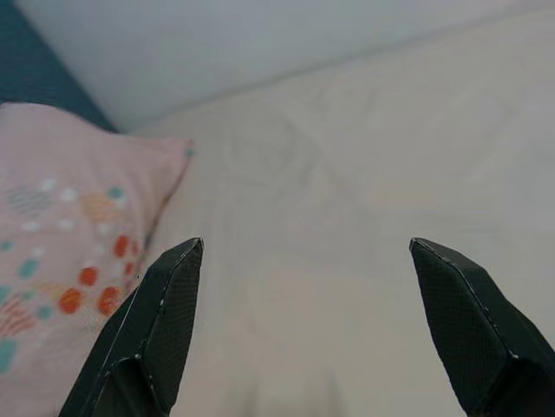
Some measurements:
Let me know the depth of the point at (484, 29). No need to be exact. 88 cm
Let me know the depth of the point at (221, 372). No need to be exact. 44 cm
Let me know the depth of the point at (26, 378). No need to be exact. 42 cm
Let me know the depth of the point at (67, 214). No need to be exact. 55 cm
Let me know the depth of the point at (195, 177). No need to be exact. 81 cm
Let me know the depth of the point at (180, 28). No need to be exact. 88 cm
